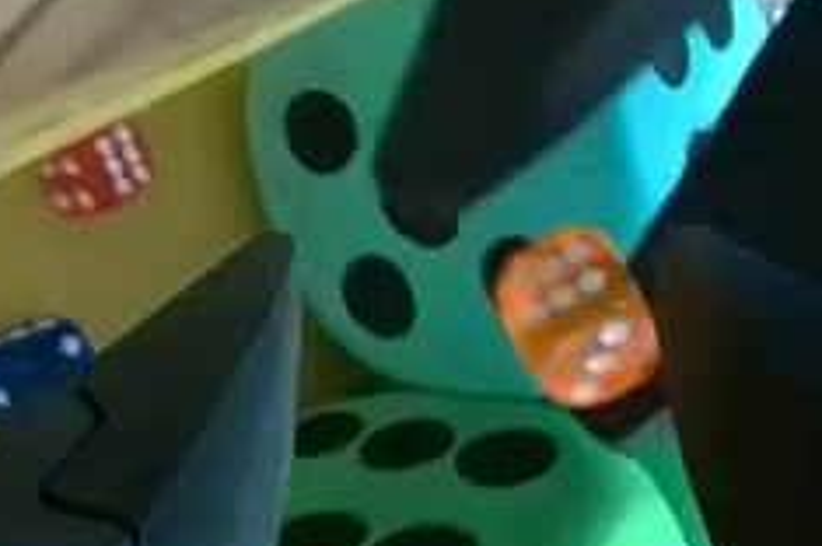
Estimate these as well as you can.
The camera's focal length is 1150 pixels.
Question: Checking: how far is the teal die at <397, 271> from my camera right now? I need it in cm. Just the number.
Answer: 21.3

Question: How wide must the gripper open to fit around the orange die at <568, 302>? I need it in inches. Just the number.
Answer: 0.6

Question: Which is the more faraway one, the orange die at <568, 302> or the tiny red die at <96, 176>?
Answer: tiny red die

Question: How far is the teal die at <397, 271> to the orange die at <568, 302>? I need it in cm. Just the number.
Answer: 8.9

